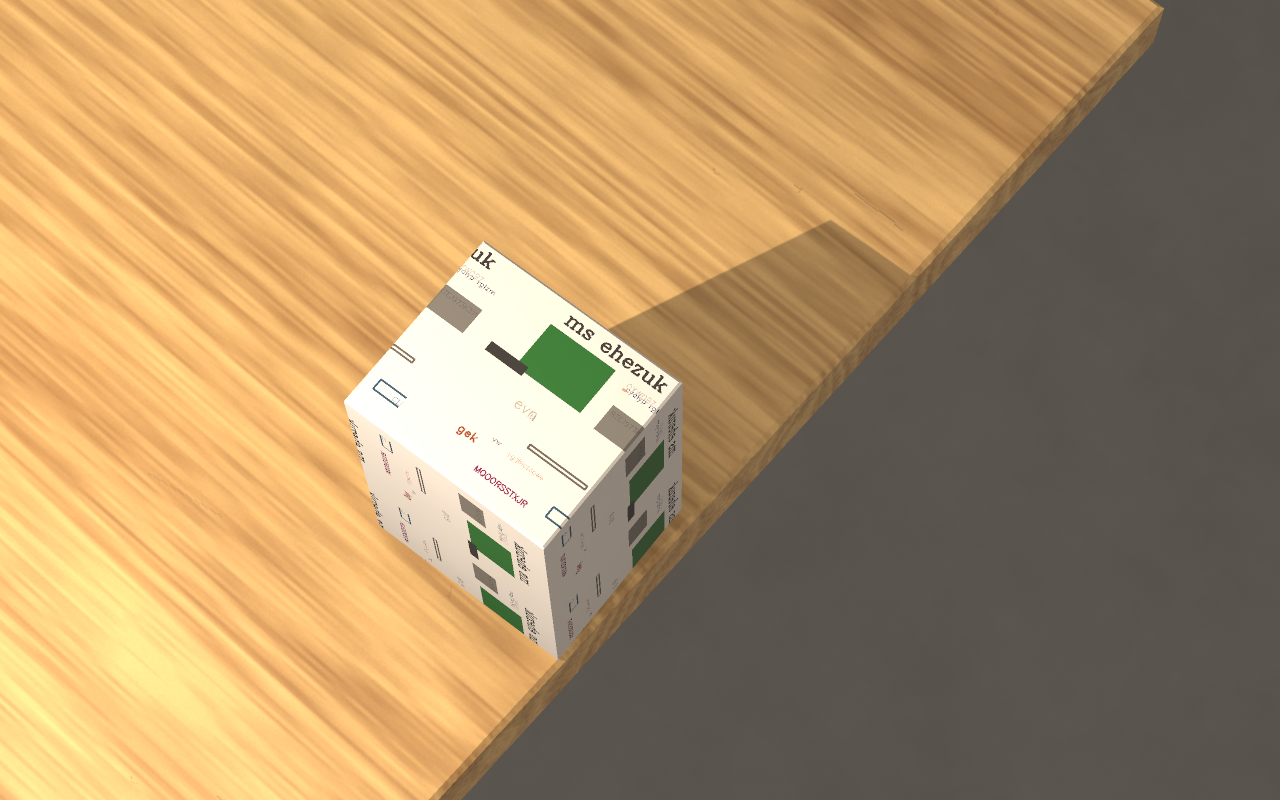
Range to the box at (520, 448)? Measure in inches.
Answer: roughly 34.3 inches
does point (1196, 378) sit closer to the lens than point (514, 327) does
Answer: no
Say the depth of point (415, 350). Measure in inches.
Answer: roughly 34.7 inches
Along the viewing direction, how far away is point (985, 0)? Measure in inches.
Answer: roughly 41.5 inches
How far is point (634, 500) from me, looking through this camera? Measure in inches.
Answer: roughly 36.2 inches
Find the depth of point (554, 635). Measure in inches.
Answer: roughly 37.0 inches
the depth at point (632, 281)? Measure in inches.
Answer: roughly 40.0 inches
